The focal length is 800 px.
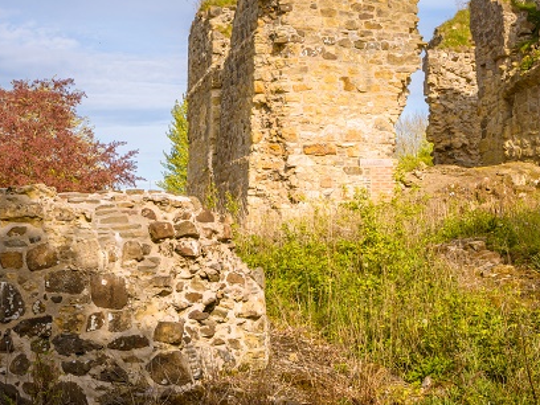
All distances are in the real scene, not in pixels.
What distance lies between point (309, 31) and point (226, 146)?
2804 mm

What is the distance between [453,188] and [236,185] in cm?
423

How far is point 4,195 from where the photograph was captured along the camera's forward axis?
6.51 meters

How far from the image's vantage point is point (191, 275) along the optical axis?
7.06 meters

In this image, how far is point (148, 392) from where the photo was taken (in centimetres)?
649

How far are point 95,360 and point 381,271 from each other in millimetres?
3798

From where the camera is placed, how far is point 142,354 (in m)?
6.63

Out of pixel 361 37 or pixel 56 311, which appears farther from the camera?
pixel 361 37

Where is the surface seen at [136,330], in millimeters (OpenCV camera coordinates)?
(-1089, 1041, 6658)

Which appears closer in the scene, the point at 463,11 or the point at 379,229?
the point at 379,229

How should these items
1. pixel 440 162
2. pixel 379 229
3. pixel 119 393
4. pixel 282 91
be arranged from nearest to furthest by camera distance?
pixel 119 393 → pixel 379 229 → pixel 282 91 → pixel 440 162

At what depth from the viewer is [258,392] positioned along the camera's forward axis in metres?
6.43

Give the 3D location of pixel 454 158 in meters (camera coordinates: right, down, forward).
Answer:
(4.48, -1.08, 19.34)

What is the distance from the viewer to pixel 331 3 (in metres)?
12.8

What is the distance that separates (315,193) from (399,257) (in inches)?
140

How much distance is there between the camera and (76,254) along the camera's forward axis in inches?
259

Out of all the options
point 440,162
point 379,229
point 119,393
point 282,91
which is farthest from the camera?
point 440,162

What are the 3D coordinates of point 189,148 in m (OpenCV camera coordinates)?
(-1.78, -1.20, 17.80)

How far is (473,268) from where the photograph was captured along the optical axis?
964 centimetres

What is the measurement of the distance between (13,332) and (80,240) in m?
0.87

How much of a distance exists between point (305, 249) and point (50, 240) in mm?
3923

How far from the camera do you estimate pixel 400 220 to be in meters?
10.3

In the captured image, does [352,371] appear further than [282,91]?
No
